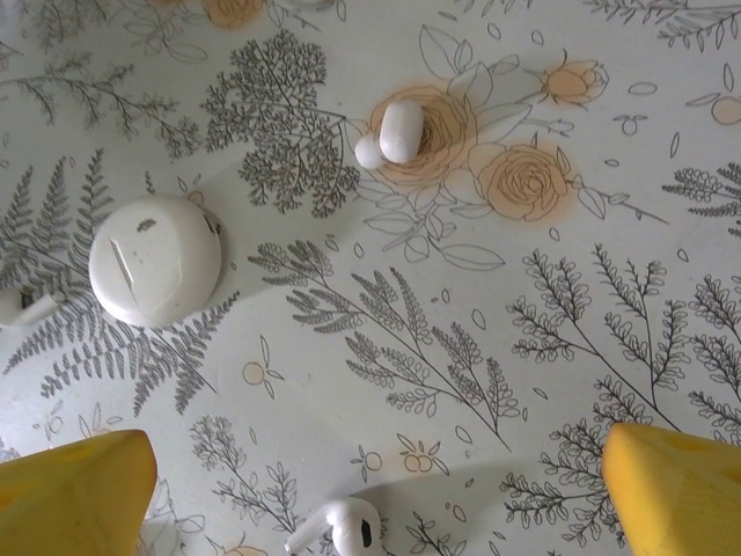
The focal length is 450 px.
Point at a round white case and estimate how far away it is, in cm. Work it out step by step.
Location: (154, 260)
Edges: (146, 327), (164, 195)
Apparent size = sqrt((164 - 146)**2 + (327 - 195)**2) = 133 px
True size ~ 4.8 cm
Depth = focal length * true size / apparent size = 450 * 4.8 / 133 = 16.2 cm
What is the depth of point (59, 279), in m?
0.19
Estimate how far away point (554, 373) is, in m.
0.14
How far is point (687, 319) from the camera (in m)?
0.13
